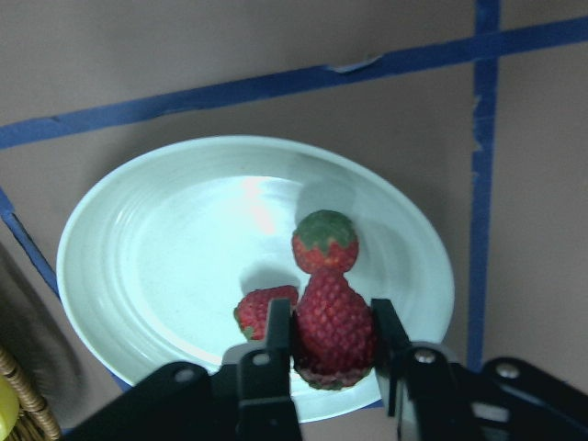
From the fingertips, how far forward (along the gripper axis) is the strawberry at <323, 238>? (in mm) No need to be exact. Approximately 34mm.
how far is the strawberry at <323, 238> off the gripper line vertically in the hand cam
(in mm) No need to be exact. About 24mm up.
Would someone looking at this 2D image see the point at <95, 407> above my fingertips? No.
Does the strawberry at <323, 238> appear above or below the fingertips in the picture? The strawberry at <323, 238> appears above the fingertips in the picture.
